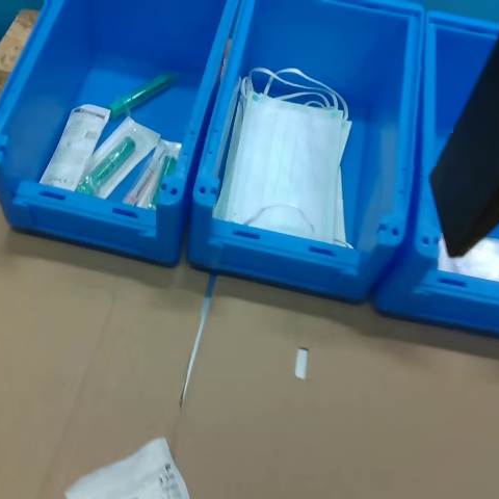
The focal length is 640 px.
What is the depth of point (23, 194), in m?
0.504
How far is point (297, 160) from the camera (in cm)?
58.8
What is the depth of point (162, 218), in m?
0.470
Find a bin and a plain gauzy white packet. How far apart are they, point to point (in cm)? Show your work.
Bin: pixel (359, 47), depth ~ 58.9 cm
Plain gauzy white packet: pixel (86, 122), depth ~ 59.7 cm
Difference in the image plane ~ 25.8 cm
Depth difference = 59.7 - 58.9 = 0.8 cm
Straight-line distance = sqrt(difference in the image plane**2 + depth difference**2) = sqrt(25.8**2 + 0.8**2) = 25.8 cm
